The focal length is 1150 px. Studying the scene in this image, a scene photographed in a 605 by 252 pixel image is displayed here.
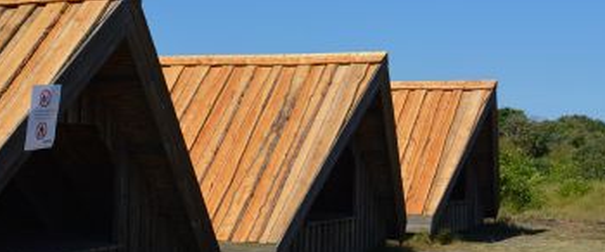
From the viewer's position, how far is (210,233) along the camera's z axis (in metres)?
12.4

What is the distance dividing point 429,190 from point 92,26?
13.0m

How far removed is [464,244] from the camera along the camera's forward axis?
22.9 m

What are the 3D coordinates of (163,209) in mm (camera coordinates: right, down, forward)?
(-1486, 896, 12295)

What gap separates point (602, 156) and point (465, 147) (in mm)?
31951

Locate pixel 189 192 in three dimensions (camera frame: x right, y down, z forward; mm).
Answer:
(-1169, 687, 11882)

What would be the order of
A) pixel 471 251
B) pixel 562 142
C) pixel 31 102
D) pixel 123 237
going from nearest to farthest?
1. pixel 31 102
2. pixel 123 237
3. pixel 471 251
4. pixel 562 142

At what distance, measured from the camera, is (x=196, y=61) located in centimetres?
1818

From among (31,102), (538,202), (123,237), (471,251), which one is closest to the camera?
(31,102)

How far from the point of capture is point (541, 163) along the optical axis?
53.0 metres

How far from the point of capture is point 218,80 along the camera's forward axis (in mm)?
17693

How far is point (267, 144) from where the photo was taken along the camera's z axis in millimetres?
16203

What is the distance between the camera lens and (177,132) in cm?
1142

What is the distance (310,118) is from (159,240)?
457 cm

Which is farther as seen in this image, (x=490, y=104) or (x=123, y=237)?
(x=490, y=104)

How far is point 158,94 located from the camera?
1100cm

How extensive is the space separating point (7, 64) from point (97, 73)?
1416 mm

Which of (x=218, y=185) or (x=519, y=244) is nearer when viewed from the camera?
(x=218, y=185)

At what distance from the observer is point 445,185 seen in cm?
2198

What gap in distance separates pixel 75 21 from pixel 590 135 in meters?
69.3

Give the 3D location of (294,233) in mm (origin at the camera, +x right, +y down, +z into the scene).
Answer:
(-100, 1395, 14853)

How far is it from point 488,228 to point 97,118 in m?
17.4

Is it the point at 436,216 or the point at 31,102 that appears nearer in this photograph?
the point at 31,102
